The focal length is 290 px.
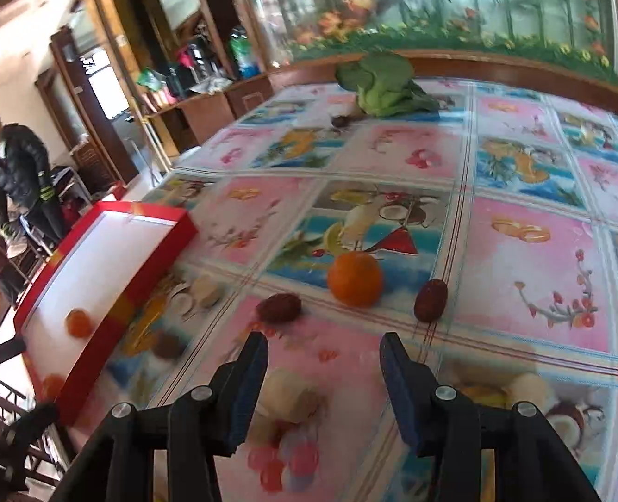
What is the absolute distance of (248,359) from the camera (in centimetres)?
9.6

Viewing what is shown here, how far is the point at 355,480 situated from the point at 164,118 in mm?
2271

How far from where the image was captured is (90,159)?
2.93 m

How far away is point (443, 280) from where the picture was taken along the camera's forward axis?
0.16m

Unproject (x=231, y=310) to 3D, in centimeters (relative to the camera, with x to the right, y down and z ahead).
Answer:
(-5.9, 4.5, 20.8)

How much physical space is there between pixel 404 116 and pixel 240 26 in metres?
1.34

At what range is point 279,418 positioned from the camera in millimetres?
140

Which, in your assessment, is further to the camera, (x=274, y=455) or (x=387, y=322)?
(x=387, y=322)

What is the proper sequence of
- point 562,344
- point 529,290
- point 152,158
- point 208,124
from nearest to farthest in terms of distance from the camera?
1. point 562,344
2. point 529,290
3. point 208,124
4. point 152,158

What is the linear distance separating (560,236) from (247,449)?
0.28 m

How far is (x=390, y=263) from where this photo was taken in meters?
0.20

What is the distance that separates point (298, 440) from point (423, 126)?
15.03 inches

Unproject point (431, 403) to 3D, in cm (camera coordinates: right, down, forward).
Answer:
(3.6, 4.5, 7.1)

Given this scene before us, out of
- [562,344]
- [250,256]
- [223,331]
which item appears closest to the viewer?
[562,344]

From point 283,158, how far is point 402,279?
24.9 centimetres

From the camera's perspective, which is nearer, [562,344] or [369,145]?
[562,344]

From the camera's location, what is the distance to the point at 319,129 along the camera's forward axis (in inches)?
16.15

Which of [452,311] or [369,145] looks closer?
[452,311]

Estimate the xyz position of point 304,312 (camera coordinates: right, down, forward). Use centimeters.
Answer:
(-0.3, 4.2, 18.9)

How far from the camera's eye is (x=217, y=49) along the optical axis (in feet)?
4.15

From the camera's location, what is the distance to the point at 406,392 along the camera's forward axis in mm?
79

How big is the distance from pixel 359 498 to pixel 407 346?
0.09 m

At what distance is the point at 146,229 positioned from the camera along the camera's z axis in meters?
0.33
